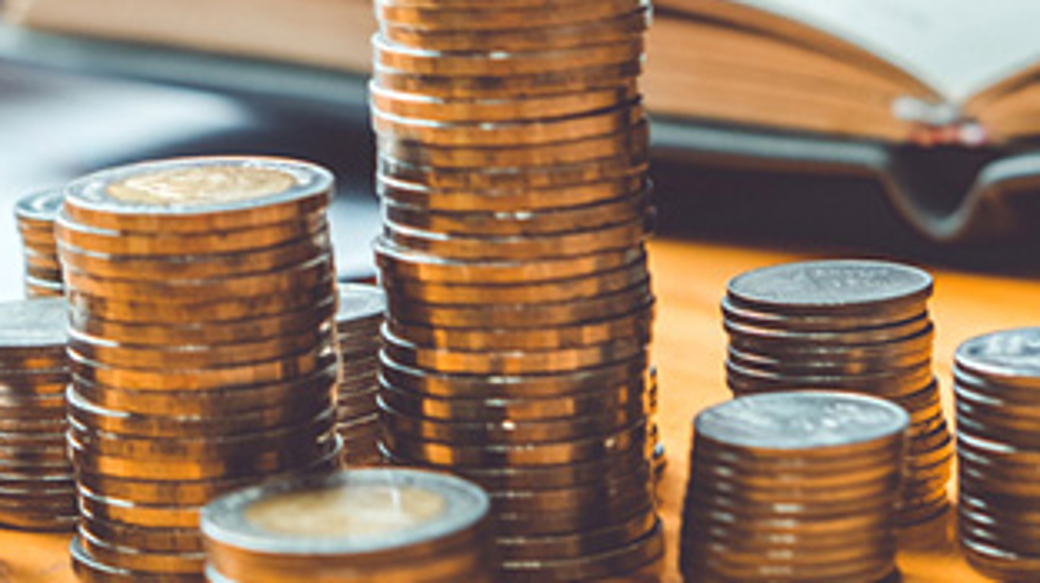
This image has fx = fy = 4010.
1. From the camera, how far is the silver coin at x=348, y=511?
approximately 14.7 inches
